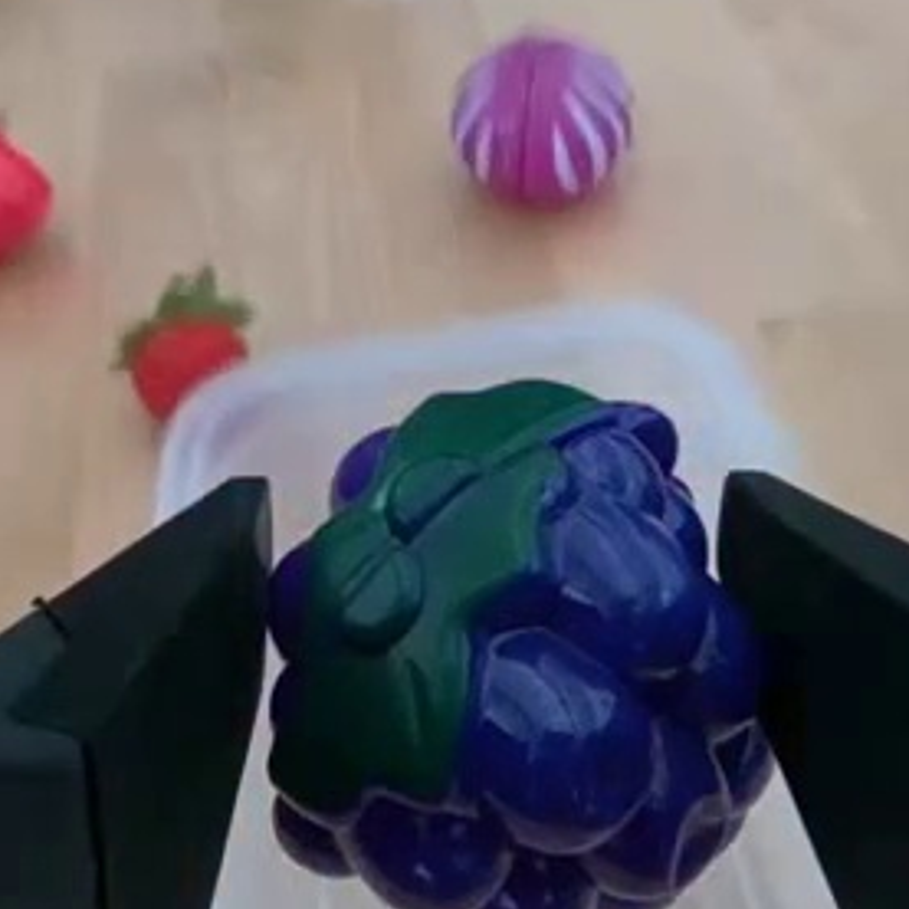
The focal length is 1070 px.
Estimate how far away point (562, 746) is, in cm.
7.8
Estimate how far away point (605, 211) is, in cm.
32.7
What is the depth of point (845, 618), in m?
0.080
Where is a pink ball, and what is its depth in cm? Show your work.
Location: (543, 132)
Edges: (454, 119), (628, 119)
Apparent size = 628 - 454 = 174 px
Actual size ~ 5.1 cm
Distance from the camera = focal length * actual size / apparent size = 1070 * 5.1 / 174 = 31.4 cm
